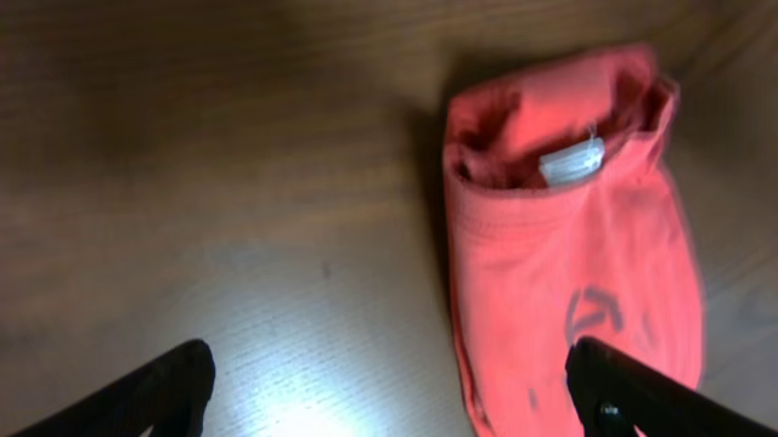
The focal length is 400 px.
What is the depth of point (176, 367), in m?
0.080
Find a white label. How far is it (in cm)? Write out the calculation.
Pixel: (571, 163)
Edges: (568, 148), (580, 179)
Size in pixels = √((580 − 568)² + (179 − 148)²) = 33 px
Actual size ≈ 1.6 cm
Depth = focal length × actual size ÷ size in pixels = 400 × 1.6 ÷ 33 = 19.4 cm
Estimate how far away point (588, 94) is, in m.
0.204
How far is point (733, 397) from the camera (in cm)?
35.9
